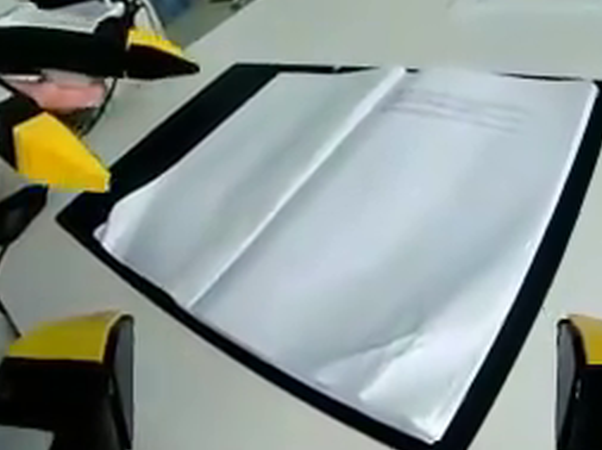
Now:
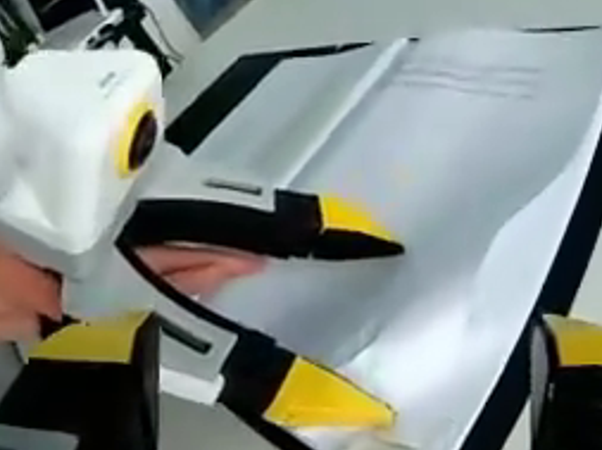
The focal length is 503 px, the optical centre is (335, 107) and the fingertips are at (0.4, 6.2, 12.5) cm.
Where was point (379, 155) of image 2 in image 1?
[384, 168]
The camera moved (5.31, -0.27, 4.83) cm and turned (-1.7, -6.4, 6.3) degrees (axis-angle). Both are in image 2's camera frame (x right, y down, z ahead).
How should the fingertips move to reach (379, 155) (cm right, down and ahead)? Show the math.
In image 1: (384, 168)
Lens distortion: small
Without the rotation = (384, 168) rotated by (1.7, 6.4, -6.3) degrees = (447, 145)
Shift in x = 447 − 379 = 68 px
Pixels from centre = 447 − 335 = 112 px
Depth = (focal length × move right − pixels from centre × move ahead) ÷ shift = (503 × 5.31 − 112 × 4.83) ÷ 68 = (2670.93 − 540.96) ÷ 68 = 2129.97 ÷ 68 = 31.3 cm
Right of the camera = (x − centre x) × depth ÷ focal length = (379 − 335) × 31.3 ÷ 503 = 2.7 cm
Down from the camera = (y − centre y) × depth ÷ focal length = (155 − 107) × 31.3 ÷ 503 = 3.0 cm
From the fingertips = (right, down, depth) − fingertips = (2.7, 3.0, 31.3) − (0.4, 6.2, 12.5) = (2.3, -3.2, 18.8) cm
Between the fingers? no
